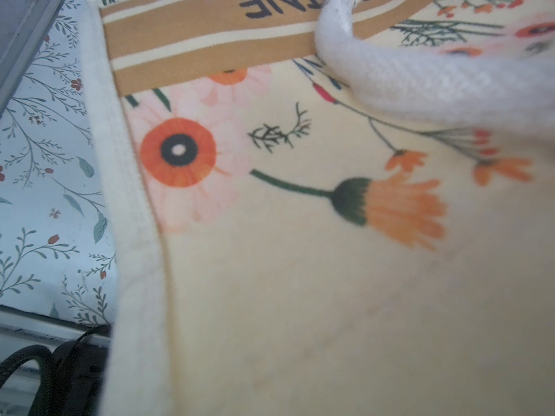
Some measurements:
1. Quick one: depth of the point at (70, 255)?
9.6 inches
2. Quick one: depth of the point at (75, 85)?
10.6 inches
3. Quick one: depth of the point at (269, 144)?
3.1 inches
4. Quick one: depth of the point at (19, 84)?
10.1 inches
